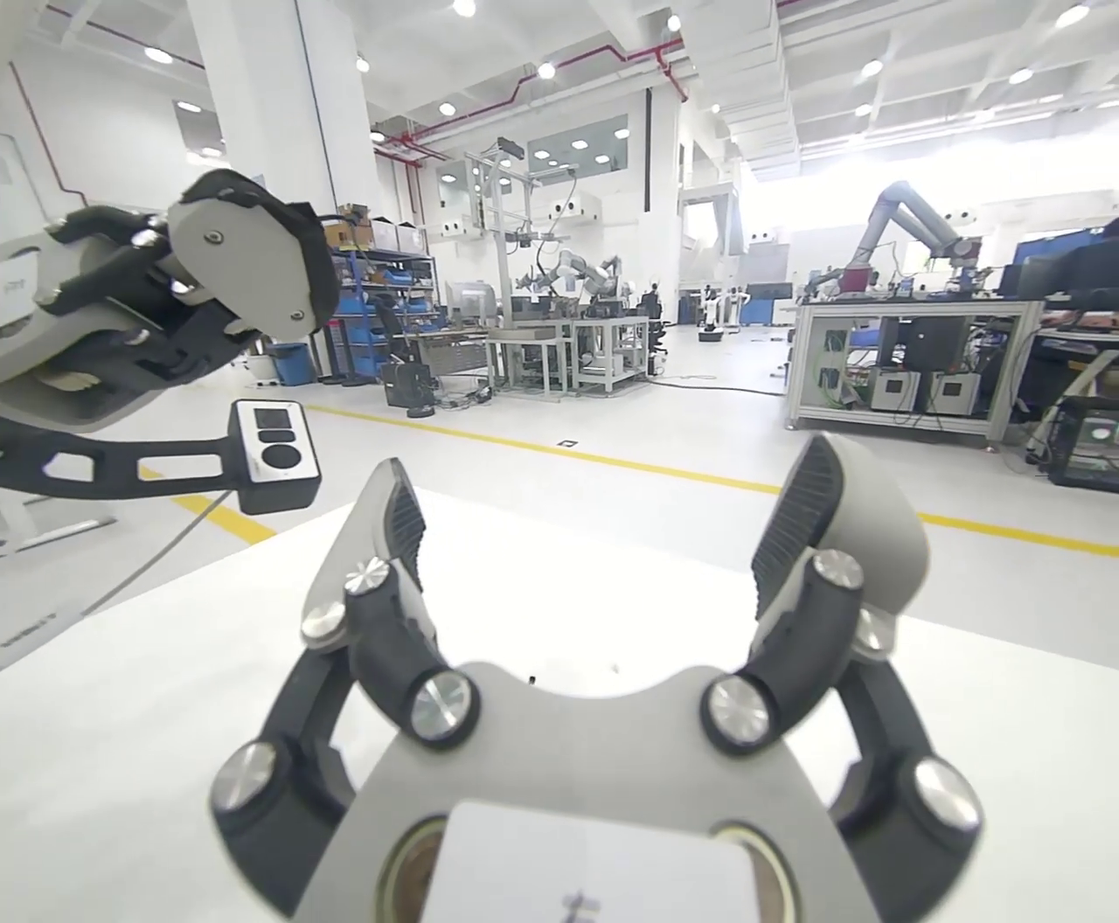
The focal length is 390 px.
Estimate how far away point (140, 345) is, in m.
0.138
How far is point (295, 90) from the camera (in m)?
3.822
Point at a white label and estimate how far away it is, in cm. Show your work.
Pixel: (507, 864)
Edge pixels: (437, 862), (750, 862)
Size in pixels = 750 - 437 = 313 px
True size ≈ 3.4 cm
Depth = focal length * true size / size in pixels = 390 * 3.4 / 313 = 4.2 cm
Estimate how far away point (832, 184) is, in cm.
605.9
